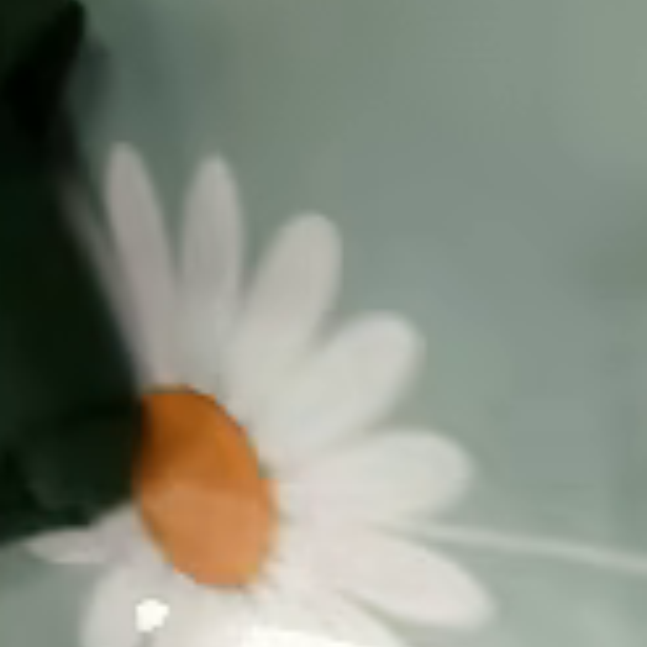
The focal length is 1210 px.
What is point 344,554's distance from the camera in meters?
0.213

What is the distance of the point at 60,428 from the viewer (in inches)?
8.89

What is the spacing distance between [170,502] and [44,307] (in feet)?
0.154

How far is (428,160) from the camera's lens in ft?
0.593

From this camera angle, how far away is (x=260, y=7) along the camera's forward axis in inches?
7.63

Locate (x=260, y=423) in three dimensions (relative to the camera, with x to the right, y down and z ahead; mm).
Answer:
(-11, 18, 218)

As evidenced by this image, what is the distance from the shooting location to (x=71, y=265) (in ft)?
0.763

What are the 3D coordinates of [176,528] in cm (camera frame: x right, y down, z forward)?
(-3.0, 4.2, 24.2)

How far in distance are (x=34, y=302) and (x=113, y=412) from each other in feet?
0.088

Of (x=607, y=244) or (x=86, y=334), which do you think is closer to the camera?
(x=607, y=244)

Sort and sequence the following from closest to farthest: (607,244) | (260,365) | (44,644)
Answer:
(607,244), (260,365), (44,644)

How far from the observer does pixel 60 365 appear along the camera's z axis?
225 millimetres

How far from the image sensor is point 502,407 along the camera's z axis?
18.3 centimetres

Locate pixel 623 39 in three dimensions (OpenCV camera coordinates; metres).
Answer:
(0.038, -0.035, 0.159)

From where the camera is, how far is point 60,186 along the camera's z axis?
236 millimetres

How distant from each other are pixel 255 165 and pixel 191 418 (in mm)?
53

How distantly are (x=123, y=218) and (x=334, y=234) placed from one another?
1.98 inches

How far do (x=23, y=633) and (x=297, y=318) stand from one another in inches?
5.29

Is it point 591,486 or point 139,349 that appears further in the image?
point 139,349

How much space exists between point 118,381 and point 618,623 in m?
0.107

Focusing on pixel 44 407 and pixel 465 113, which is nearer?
pixel 465 113

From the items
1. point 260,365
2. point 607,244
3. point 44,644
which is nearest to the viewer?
point 607,244

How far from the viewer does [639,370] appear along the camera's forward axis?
16.7 cm
